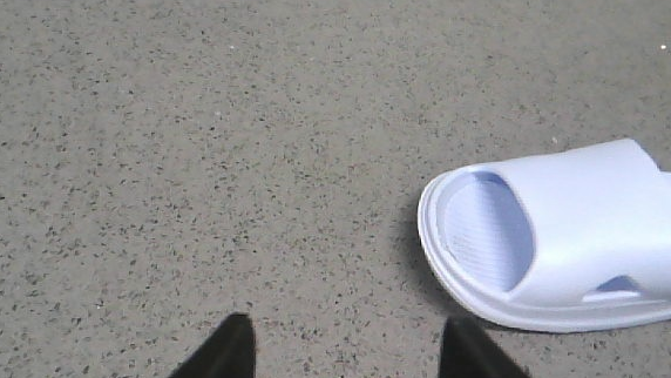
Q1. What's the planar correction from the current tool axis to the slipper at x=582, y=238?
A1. Move the gripper 11 centimeters right and 4 centimeters down.

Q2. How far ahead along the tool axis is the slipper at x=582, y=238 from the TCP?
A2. About 14 centimeters, forward only.

